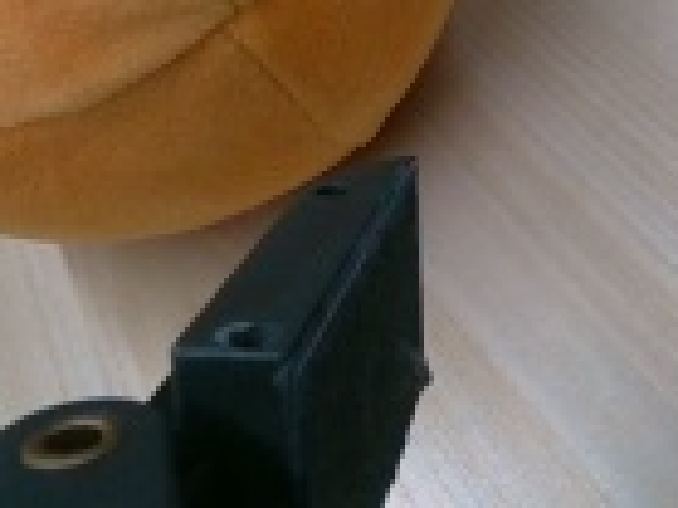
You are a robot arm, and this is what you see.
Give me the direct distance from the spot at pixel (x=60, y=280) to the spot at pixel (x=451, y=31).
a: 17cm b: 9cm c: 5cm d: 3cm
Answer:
b
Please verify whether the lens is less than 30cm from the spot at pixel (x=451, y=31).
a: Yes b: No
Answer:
a
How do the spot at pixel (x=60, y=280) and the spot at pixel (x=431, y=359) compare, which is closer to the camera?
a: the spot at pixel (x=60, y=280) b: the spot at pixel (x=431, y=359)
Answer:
b
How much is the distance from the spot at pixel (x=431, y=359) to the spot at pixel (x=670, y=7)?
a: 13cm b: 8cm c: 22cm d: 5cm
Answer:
b
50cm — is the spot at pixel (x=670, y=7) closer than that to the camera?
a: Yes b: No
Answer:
a
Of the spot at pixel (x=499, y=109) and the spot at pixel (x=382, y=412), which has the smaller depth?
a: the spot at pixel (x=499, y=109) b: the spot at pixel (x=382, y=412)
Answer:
b
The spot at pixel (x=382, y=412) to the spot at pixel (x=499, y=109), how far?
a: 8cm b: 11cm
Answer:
b
